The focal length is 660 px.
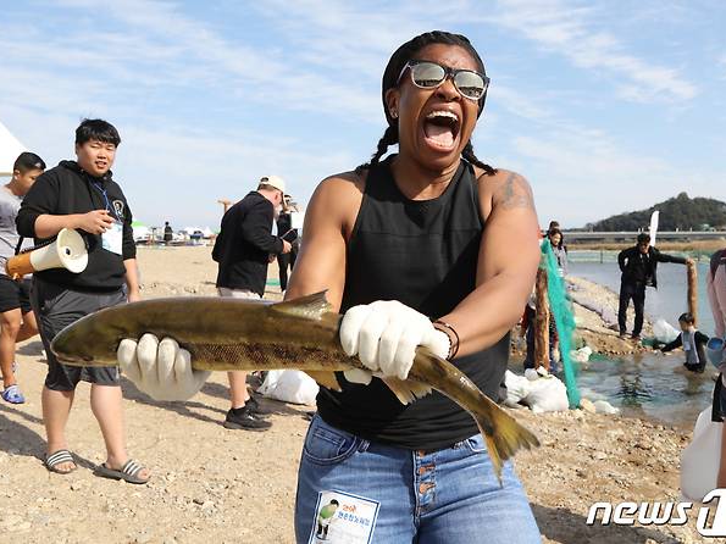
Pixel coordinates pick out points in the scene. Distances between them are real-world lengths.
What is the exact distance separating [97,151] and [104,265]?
894 mm

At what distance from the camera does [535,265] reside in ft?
7.92

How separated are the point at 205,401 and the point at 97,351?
5.55m

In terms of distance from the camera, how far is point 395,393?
2.02 metres

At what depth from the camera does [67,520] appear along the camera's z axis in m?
4.55

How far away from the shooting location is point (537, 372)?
1014cm

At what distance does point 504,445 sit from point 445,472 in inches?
14.4

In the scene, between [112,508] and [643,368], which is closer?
[112,508]

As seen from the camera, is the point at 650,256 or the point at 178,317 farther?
the point at 650,256

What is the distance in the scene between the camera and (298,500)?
2409mm

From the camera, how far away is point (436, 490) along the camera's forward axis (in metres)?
2.23

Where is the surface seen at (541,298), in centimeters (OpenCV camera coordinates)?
(291, 43, 1090)

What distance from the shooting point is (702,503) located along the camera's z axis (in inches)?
188

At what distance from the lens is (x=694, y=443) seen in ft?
16.4

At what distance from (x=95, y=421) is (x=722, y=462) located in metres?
5.44

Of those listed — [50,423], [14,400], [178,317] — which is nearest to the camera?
[178,317]

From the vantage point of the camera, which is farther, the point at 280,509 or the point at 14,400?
the point at 14,400

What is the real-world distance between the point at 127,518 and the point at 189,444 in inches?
61.6

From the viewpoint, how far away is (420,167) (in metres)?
2.47

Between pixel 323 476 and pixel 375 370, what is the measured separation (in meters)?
0.57

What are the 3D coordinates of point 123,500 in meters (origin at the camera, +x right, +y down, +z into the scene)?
(-1.78, 1.70, 4.92)

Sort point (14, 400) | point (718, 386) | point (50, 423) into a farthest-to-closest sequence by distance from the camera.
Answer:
point (14, 400)
point (50, 423)
point (718, 386)

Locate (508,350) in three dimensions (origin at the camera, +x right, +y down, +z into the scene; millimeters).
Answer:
(551, 299, 2530)
